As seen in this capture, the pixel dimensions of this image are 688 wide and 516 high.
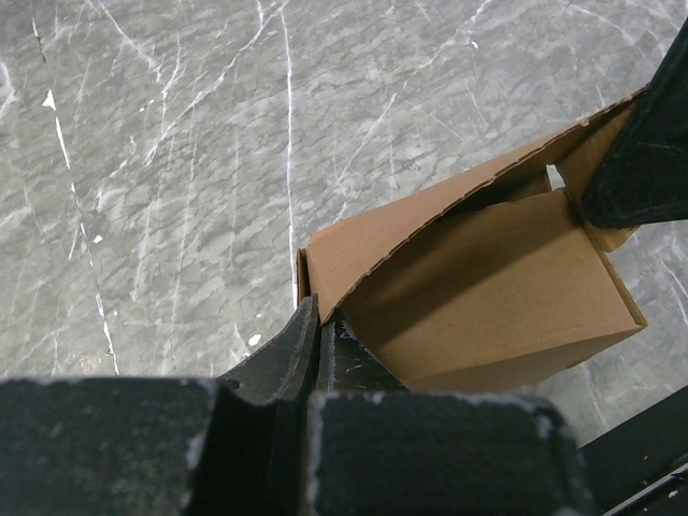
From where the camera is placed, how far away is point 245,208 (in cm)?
29.7

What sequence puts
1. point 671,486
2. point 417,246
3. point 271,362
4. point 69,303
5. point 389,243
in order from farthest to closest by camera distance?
point 69,303
point 671,486
point 417,246
point 389,243
point 271,362

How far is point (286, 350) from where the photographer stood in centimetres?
9.6

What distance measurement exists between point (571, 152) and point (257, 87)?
272mm

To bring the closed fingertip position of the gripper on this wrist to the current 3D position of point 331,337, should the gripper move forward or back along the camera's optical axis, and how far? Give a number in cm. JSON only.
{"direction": "back", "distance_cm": 4.3}

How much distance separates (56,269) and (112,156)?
0.322 ft

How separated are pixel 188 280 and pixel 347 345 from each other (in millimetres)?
205

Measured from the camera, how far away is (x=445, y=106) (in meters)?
0.318

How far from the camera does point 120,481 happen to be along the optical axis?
0.096 feet

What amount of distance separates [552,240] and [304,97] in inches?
9.58

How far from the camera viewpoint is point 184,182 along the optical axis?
312 mm

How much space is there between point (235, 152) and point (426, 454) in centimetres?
31.6

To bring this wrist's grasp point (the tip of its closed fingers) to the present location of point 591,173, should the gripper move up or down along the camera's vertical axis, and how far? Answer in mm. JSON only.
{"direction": "up", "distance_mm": 47}

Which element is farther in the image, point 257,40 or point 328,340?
point 257,40

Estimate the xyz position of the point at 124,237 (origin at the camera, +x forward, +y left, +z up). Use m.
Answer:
(0.296, 0.155, 0.017)

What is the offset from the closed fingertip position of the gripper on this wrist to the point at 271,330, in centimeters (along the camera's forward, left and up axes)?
(10.8, 3.8, -2.5)

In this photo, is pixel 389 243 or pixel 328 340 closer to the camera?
pixel 328 340

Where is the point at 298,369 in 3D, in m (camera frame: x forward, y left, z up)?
(0.085, 0.009, -0.022)

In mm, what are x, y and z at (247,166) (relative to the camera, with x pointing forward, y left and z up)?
(312, 70, 70)

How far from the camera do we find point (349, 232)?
0.159 m

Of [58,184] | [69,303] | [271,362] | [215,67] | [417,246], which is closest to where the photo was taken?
[271,362]

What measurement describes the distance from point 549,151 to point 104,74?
1.265ft

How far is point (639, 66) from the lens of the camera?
12.51 inches

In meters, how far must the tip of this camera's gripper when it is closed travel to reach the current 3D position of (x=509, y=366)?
0.069

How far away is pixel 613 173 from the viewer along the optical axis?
128 mm

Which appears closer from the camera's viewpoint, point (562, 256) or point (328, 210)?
point (562, 256)

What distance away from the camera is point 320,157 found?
30.9 cm
